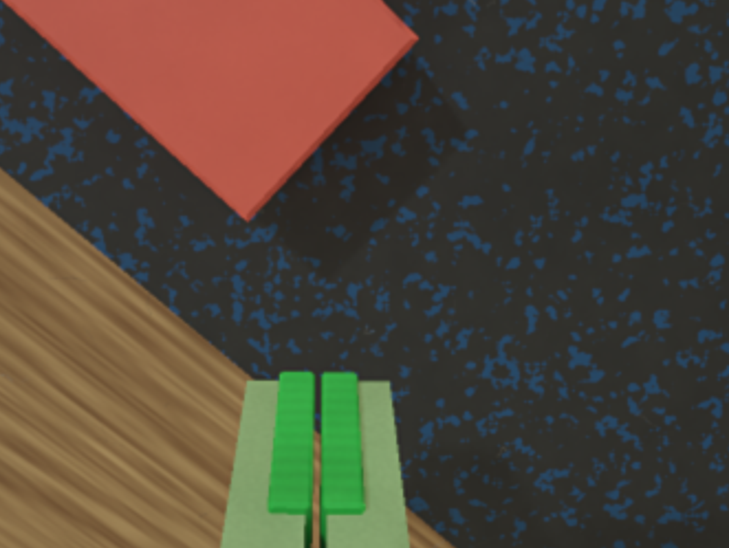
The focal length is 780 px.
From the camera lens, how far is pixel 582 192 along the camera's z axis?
0.171 m

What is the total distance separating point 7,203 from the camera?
168mm

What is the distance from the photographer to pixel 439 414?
0.602 feet

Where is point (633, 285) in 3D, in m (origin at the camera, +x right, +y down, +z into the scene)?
(0.060, 0.003, 0.177)

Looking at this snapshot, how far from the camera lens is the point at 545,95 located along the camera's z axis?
16.5 cm

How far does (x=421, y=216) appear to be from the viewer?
171mm

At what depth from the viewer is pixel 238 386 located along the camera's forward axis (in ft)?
0.594

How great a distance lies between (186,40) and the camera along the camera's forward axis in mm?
131

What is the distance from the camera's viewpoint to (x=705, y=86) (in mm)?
166

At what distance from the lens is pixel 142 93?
0.133m
